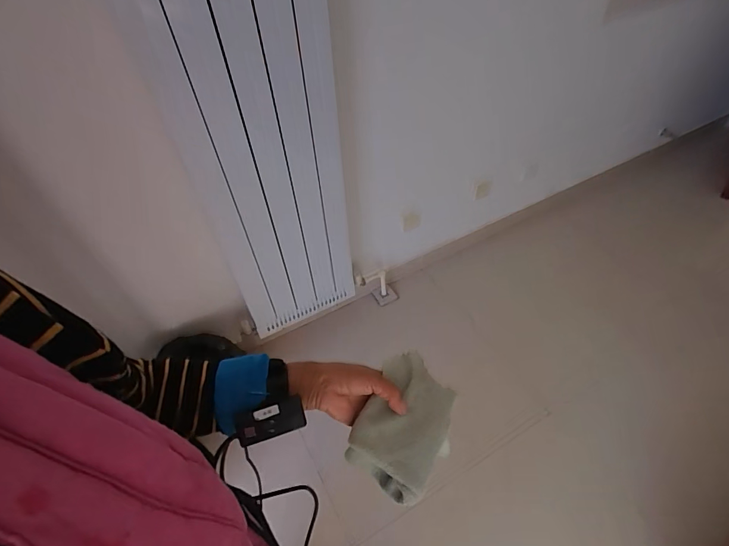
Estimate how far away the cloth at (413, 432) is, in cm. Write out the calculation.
Endpoints: (415, 351), (402, 504)
Actual size: about 18.6 cm
Apparent size = sqrt((415 - 402)^2 + (504 - 351)^2) = 154 px
Focal length: about 390 px
Distance = focal length * actual size / apparent size = 390 * 18.6 / 154 = 47.1 cm
